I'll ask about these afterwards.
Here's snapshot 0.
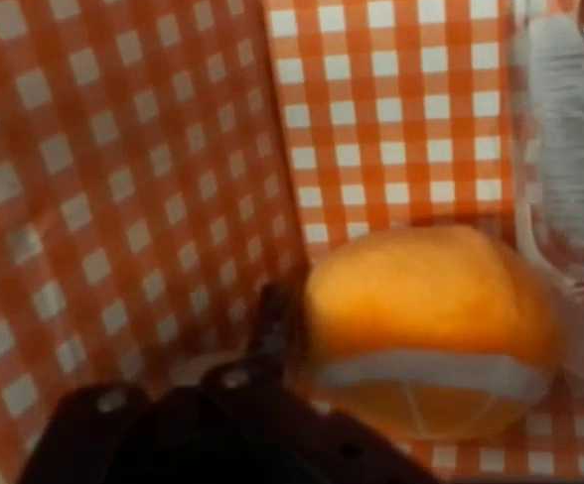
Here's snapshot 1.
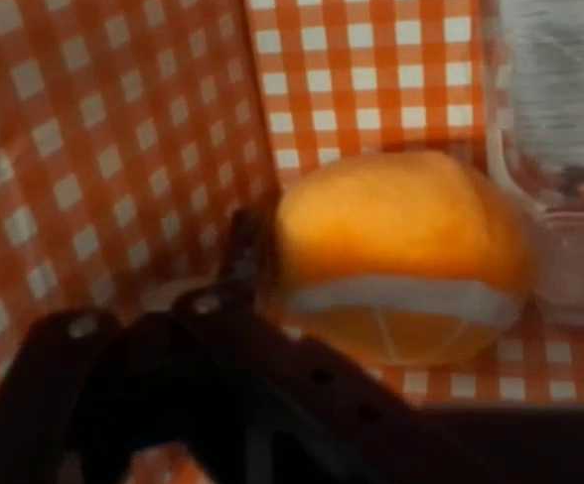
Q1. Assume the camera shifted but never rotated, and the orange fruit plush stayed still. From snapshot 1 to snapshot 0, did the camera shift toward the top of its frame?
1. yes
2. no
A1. 1. yes

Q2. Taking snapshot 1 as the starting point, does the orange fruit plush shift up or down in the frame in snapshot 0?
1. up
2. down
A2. 2. down

